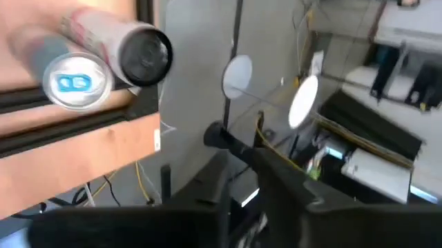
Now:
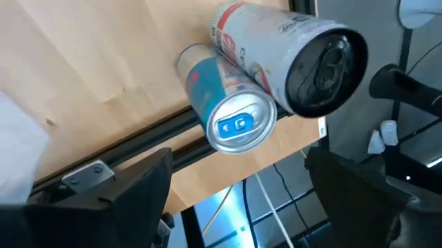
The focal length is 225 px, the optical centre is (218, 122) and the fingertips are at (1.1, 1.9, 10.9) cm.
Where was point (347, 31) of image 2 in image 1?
[161, 33]
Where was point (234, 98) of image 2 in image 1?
[75, 59]
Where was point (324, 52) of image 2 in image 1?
[147, 41]
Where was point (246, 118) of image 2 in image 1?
[85, 79]
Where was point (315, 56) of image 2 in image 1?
[141, 42]
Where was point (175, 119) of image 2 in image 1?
out of view
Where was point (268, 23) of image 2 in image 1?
[114, 18]
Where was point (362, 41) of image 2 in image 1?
[170, 45]
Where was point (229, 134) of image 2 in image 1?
[66, 89]
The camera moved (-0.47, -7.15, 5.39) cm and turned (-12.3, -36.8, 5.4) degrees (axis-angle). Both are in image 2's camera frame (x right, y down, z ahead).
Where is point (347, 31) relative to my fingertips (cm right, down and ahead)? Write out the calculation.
Match in image 1: (161, 33)
Lens distortion: small
Corrected for the turn = (161, 33) rotated by (12.3, 36.8, -5.4) degrees = (301, -36)
Parallax in y = -36 - 31 = -67 px
Pixels from centre = -36 - 122 = -158 px
Depth = (focal length × move down - pixels from centre × move ahead) / parallax = (225 × (-7.15) - (-158) × 5.39) / (-67) = (-1608.75 - (-851.62)) / (-67) = -757.13 / (-67) = 11.3 cm
Right of the camera = (x - centre x) × depth / focal length = (347 - 218) × 11.3 / 225 = 6.5 cm
Down from the camera = (y - centre y) × depth / focal length = (31 - 122) × 11.3 / 225 = -4.6 cm
Offset = (right, down, depth) - fingertips = (6.5, -4.6, 11.3) - (1.1, 1.9, 10.9) = (5.4, -6.5, 0.4) cm
Would the fingertips close on that exact spot? no
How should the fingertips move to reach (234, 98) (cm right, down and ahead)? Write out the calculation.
Match in image 1: (75, 59)
Lens distortion: small
Corrected for the turn = (75, 59) rotated by (12.3, 36.8, -5.4) degrees = (225, 24)
Parallax in y = 24 - 98 = -74 px
Pixels from centre = 24 - 122 = -98 px
Depth = (focal length × move down - pixels from centre × move ahead) / parallax = (225 × (-7.15) - (-98) × 5.39) / (-74) = (-1608.75 - (-528.22)) / (-74) = -1080.53 / (-74) = 14.6 cm
Right of the camera = (x - centre x) × depth / focal length = (234 - 218) × 14.6 / 225 = 1.0 cm
Down from the camera = (y - centre y) × depth / focal length = (98 - 122) × 14.6 / 225 = -1.6 cm
Offset = (right, down, depth) - fingertips = (1.0, -1.6, 14.6) - (1.1, 1.9, 10.9) = (-0.1, -3.5, 3.7) cm
Would the fingertips close on that exact spot? no
